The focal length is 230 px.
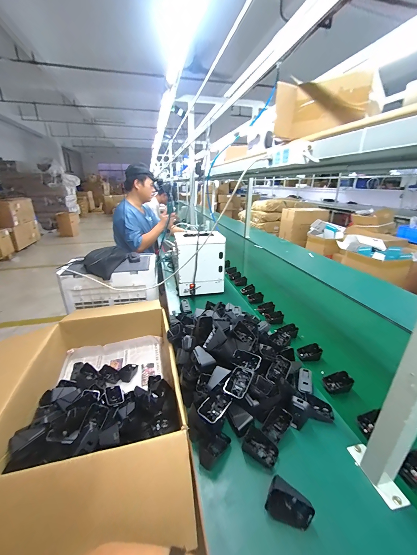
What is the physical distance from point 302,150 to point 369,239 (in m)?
2.269

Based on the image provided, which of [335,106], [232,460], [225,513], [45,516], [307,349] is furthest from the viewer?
[307,349]

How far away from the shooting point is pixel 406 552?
1.282 ft

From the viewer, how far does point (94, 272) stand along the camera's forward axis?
999 millimetres

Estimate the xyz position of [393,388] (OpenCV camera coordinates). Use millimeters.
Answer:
(289, 174, 365)

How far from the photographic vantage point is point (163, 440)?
43.5cm

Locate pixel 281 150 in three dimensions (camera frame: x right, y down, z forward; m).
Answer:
(0.204, -0.355, 0.653)

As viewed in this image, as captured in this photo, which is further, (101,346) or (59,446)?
(101,346)

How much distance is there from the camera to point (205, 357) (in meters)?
0.583

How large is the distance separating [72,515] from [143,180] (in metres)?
1.697

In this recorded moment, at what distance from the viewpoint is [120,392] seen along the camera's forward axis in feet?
2.204

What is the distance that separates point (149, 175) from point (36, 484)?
1677 mm

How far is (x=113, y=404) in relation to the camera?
0.644 m

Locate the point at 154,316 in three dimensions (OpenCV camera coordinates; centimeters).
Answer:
(-20.8, 15.1, 90.3)

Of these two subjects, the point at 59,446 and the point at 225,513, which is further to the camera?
the point at 59,446

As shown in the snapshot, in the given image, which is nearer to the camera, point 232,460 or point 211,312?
point 232,460

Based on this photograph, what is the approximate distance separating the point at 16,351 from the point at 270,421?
663 millimetres

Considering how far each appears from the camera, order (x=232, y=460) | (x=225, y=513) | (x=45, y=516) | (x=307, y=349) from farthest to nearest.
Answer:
1. (x=307, y=349)
2. (x=232, y=460)
3. (x=225, y=513)
4. (x=45, y=516)

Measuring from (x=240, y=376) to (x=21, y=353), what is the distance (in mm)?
564

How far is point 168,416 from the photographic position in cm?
64.5

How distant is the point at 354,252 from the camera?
2274 millimetres

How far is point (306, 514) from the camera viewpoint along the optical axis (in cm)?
37.1

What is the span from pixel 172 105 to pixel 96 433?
206.9 centimetres
